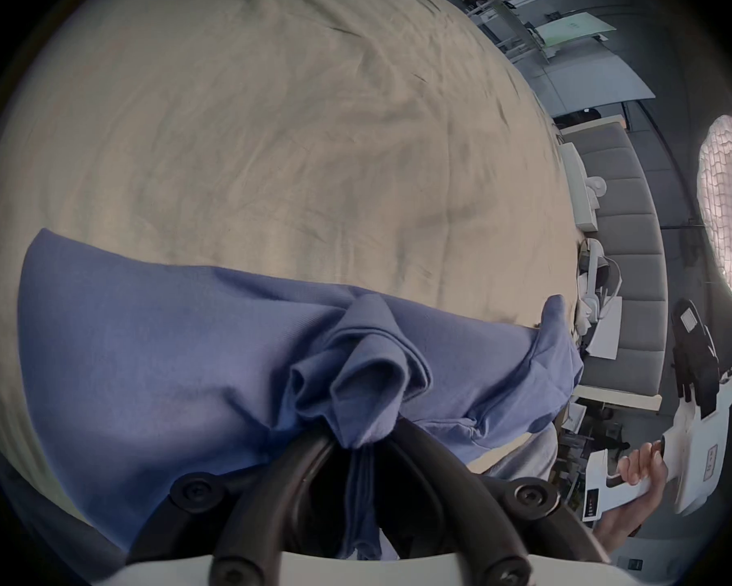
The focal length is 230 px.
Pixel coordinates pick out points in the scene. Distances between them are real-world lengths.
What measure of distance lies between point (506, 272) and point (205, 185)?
234 millimetres

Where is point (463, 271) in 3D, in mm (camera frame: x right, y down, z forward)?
(69, -16, 155)

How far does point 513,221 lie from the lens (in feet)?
0.688

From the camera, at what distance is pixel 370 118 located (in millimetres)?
116

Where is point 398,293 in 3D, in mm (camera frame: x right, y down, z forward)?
(17, 0, 123)

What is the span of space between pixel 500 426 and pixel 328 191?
0.620 ft

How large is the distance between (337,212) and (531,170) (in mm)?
364

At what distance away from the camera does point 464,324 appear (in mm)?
130

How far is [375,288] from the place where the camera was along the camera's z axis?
0.116 meters

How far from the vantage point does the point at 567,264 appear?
379 mm

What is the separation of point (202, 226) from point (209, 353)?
0.050 m

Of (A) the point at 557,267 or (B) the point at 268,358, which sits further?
(A) the point at 557,267

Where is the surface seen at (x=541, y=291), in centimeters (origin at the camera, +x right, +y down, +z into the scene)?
(24.2, -0.4, 25.9)

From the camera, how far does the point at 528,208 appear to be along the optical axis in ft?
0.801

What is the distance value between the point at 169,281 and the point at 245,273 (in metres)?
0.033

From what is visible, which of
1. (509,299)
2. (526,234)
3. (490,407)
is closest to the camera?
(490,407)

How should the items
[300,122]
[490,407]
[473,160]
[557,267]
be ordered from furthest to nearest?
[557,267], [473,160], [490,407], [300,122]

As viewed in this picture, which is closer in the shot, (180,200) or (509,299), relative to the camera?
(180,200)

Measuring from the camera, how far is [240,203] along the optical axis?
0.082 metres

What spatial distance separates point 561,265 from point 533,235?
0.183m

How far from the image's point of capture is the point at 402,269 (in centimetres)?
12.5

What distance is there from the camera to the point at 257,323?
86 millimetres

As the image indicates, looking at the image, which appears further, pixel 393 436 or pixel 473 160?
pixel 473 160
